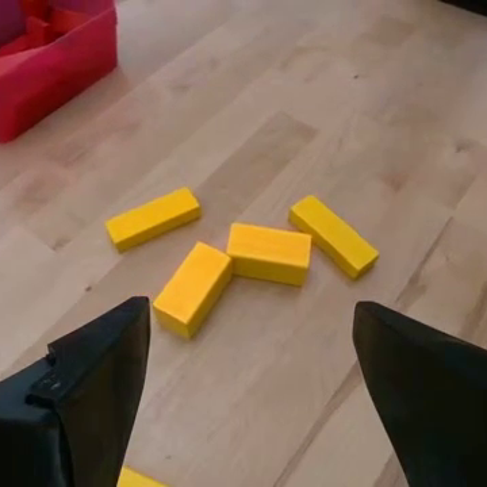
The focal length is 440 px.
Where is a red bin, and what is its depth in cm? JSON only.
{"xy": [0, 108], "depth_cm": 39.6}
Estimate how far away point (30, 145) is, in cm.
42.3
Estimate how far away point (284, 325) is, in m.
0.318
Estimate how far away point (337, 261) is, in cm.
33.9
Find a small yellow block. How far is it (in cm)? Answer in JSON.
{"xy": [268, 250], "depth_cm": 31.8}
